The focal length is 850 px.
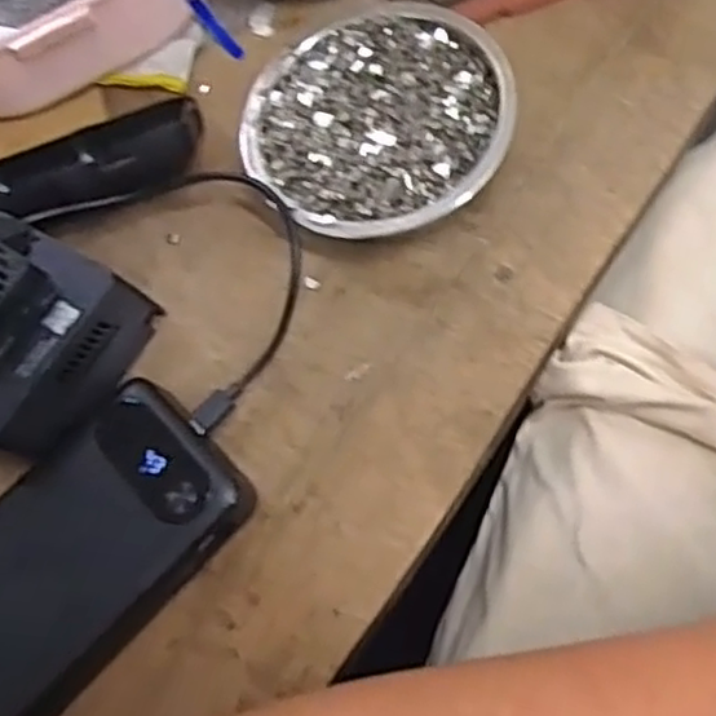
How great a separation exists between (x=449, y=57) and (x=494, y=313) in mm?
126

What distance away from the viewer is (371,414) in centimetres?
36.7

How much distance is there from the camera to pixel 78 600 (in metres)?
0.35

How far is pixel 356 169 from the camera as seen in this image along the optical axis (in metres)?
0.38

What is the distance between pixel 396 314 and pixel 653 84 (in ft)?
0.54

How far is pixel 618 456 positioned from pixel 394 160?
163 millimetres

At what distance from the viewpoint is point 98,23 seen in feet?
1.38

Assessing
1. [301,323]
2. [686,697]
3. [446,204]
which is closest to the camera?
[686,697]

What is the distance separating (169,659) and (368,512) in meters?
0.09

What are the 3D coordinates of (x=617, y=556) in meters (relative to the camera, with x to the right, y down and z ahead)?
(0.106, 0.080, 0.349)

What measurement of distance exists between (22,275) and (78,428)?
2.54 inches

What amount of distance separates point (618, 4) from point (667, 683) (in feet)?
1.04

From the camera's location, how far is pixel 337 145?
38.2 centimetres

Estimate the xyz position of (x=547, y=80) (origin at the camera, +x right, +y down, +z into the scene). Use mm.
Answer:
(91, -135, 392)

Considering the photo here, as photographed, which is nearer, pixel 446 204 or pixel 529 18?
pixel 446 204

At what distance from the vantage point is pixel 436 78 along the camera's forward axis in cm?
38.4

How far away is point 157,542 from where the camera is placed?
349 millimetres

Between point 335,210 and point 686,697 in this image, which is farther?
point 335,210

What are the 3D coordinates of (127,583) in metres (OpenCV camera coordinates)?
(-0.079, 0.077, 0.348)

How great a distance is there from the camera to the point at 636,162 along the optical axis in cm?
36.9

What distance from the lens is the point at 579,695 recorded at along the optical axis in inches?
9.40

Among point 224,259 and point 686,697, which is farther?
point 224,259

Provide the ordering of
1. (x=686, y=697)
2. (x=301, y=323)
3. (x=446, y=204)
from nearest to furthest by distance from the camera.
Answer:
(x=686, y=697) < (x=446, y=204) < (x=301, y=323)
